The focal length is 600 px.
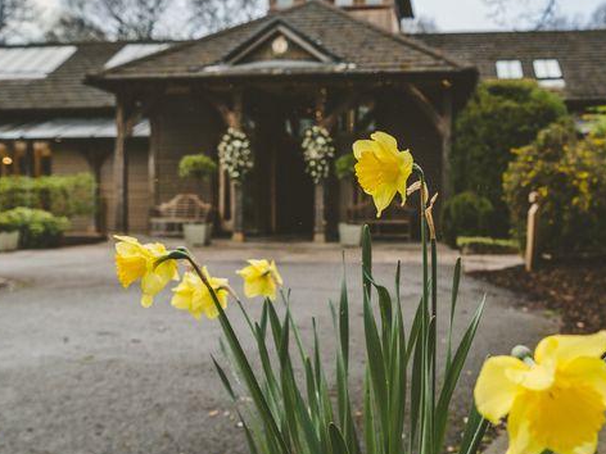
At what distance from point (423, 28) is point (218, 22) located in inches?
382

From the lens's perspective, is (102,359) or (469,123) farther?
(469,123)

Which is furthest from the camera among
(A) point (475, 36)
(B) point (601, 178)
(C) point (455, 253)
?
(A) point (475, 36)

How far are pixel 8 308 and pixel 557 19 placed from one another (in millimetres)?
9402

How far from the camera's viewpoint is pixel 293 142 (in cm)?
1496

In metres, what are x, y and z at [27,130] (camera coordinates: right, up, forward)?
(-7.41, 2.62, 16.55)

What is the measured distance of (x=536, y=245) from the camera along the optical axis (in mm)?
7137

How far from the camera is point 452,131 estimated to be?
11.6 meters

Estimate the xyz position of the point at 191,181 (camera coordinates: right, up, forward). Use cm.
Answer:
(-267, 111, 1467)

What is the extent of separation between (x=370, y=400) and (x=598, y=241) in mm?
6631

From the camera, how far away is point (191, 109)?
14.6m

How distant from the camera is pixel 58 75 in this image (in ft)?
61.3

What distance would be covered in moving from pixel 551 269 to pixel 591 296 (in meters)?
1.68

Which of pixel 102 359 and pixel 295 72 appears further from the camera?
pixel 295 72

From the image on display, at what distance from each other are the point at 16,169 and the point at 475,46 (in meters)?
14.2

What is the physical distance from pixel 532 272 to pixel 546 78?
38.1 ft

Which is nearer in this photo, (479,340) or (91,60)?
(479,340)

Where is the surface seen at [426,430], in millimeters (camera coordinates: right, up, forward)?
(178, -292, 869)

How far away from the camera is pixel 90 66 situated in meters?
19.2

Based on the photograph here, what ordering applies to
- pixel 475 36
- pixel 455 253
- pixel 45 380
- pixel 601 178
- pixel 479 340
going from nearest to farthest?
pixel 45 380, pixel 479 340, pixel 601 178, pixel 455 253, pixel 475 36

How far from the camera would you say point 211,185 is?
14.3 meters

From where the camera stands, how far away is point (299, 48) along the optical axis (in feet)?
42.5

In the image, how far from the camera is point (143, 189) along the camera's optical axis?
16155 mm
